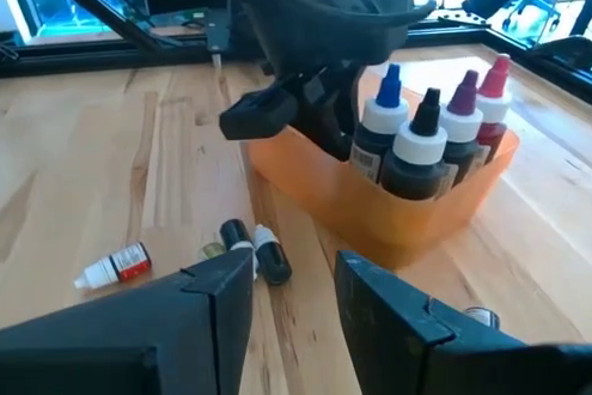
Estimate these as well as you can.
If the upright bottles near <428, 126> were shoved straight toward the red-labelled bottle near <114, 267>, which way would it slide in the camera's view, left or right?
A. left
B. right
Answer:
A
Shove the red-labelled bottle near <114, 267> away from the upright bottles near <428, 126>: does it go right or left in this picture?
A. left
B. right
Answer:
A
